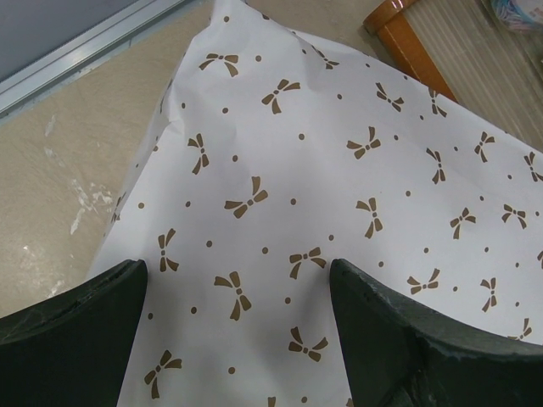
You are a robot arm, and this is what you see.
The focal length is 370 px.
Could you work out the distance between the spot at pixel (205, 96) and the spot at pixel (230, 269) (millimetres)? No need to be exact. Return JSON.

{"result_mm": 70}

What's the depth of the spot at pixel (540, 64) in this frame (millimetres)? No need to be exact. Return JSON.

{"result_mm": 295}

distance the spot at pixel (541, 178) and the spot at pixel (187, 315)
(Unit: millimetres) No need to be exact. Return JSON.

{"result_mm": 191}

